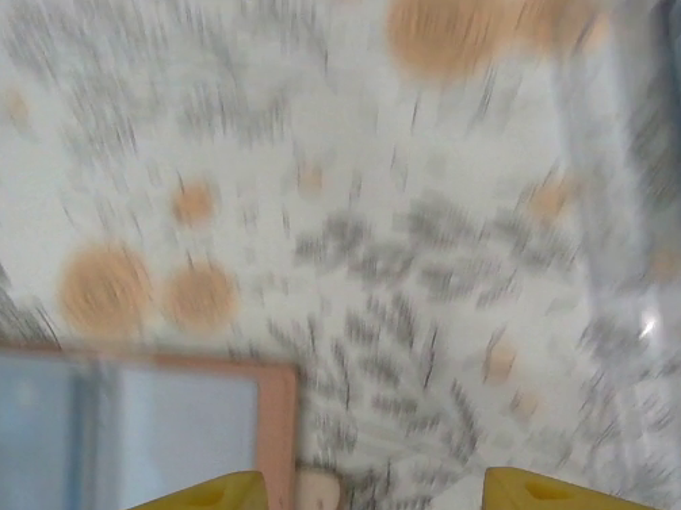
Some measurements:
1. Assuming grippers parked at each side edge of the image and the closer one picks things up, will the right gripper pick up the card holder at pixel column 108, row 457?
No.
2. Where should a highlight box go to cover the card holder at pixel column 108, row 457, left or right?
Left.
